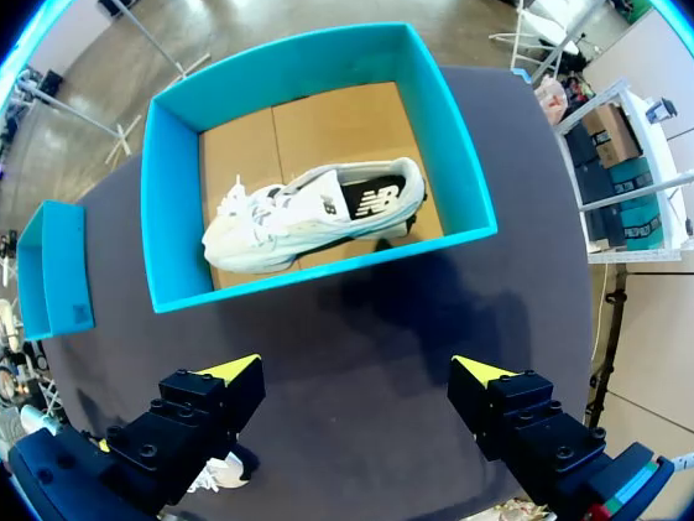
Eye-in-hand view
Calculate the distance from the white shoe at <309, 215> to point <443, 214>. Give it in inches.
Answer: 7.3 in
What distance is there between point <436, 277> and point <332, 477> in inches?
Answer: 15.9 in
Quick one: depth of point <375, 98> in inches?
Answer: 14.3 in
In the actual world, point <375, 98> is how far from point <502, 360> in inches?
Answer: 18.8 in
